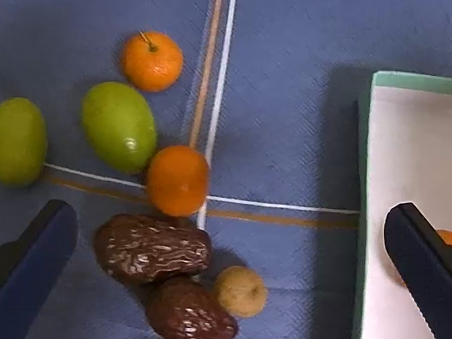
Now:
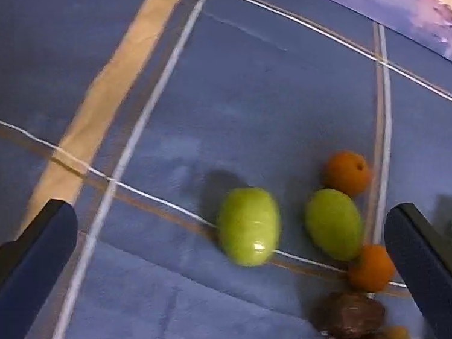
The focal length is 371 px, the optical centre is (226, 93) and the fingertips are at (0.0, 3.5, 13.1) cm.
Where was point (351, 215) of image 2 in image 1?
[130, 110]
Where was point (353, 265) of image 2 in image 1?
[146, 176]
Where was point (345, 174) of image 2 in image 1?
[130, 59]
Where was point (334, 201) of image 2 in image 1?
[105, 97]
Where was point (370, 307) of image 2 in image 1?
[169, 237]
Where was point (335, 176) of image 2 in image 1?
[124, 65]
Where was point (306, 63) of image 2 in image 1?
out of view
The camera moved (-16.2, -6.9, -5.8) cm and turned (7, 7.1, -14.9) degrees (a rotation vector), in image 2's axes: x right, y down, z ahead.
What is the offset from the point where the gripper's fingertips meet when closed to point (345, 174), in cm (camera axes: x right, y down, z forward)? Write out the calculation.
Same point in image 1: (130, 59)
Lens distortion: small
Without the rotation = (130, 59) rotated by (-7, -7.1, 14.9) degrees = (87, 73)
Disparity in x = 87 - 345 = -258 px
Pixels from centre = 87 - 226 = -139 px
Depth = (focal length * move right - pixels from centre * move ahead) / disparity = (371 * (-16.2) - (-139) * (-5.8)) / (-258) = (-6010.2 - 806.2) / (-258) = -6816.4 / (-258) = 26.4 cm
Right of the camera: about 8.9 cm
Down from the camera: about 6.0 cm
From the fingertips = (right, down, depth) - fingertips = (8.9, 6.0, 26.4) - (0.0, 3.5, 13.1) = (8.9, 2.5, 13.3) cm
Would the fingertips close on that exact spot? no
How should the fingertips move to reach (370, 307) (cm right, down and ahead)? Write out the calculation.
Same point in image 1: (169, 237)
Lens distortion: too large to triangulate
Depth by eye: about 20.1 cm
Right of the camera: about 9.4 cm
Down from the camera: about 14.1 cm
From the fingertips = (right, down, depth) - fingertips = (9.4, 14.1, 20.1) - (0.0, 3.5, 13.1) = (9.4, 10.6, 7.0) cm
Would the fingertips close on that exact spot? no
